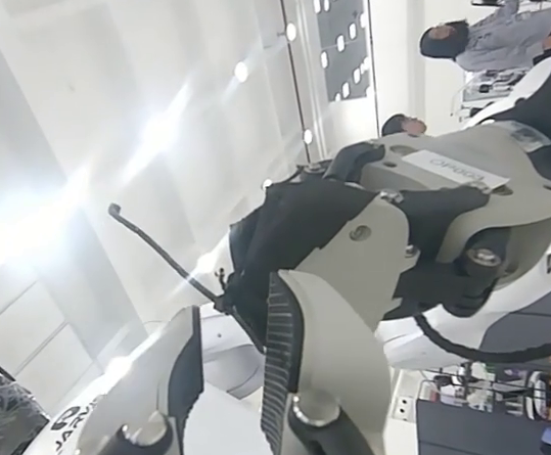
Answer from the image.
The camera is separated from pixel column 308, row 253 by 0.13 m.
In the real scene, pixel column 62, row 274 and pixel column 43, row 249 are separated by 0.36 m, point to point.
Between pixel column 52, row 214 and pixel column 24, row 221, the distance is 0.30 m.
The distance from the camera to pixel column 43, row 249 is 4.63 m.
